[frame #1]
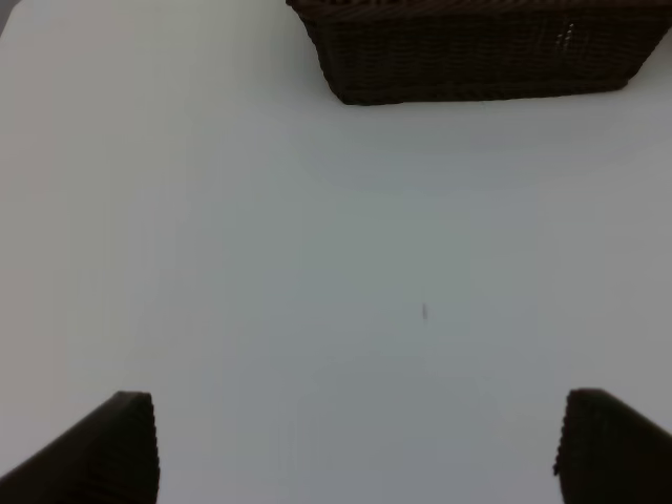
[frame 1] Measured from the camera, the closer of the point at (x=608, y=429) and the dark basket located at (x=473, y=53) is the point at (x=608, y=429).
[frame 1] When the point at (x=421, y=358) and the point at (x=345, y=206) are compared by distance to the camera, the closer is the point at (x=421, y=358).
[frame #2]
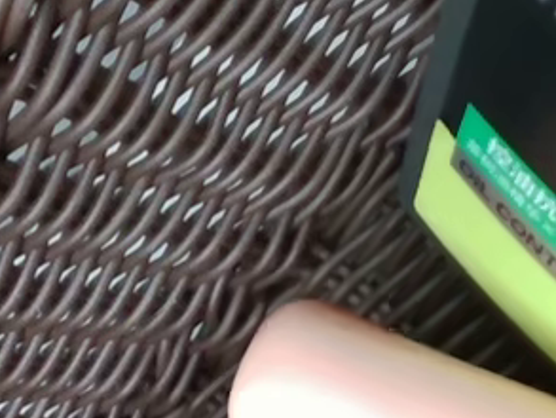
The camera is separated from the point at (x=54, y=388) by 0.25 meters.
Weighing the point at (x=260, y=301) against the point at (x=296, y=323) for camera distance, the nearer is the point at (x=296, y=323).
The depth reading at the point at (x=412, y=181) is 0.19 meters.
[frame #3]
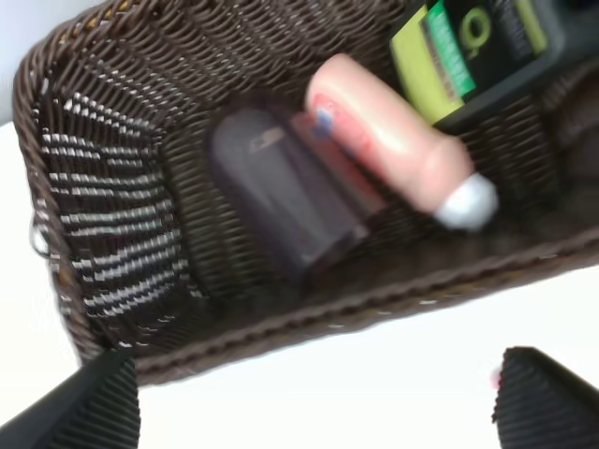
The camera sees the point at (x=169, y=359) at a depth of 0.28 meters.
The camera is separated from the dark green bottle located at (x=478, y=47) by 0.25 meters.
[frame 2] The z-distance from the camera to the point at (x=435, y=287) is 0.23 meters.
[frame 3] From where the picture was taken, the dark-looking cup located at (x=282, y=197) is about 0.31 meters away.
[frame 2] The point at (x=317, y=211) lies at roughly 0.23 meters from the camera.
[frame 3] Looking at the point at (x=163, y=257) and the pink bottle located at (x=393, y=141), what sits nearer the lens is the pink bottle located at (x=393, y=141).
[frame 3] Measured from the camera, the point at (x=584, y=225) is 0.24 meters away.
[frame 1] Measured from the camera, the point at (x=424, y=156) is 0.46 meters away.
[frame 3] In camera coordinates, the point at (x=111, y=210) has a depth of 0.35 meters.
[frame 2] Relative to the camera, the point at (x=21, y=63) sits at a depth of 0.18 meters.
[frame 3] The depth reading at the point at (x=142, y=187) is 0.38 meters.
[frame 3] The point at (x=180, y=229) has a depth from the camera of 0.38 meters.
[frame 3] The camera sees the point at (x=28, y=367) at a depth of 0.41 meters.
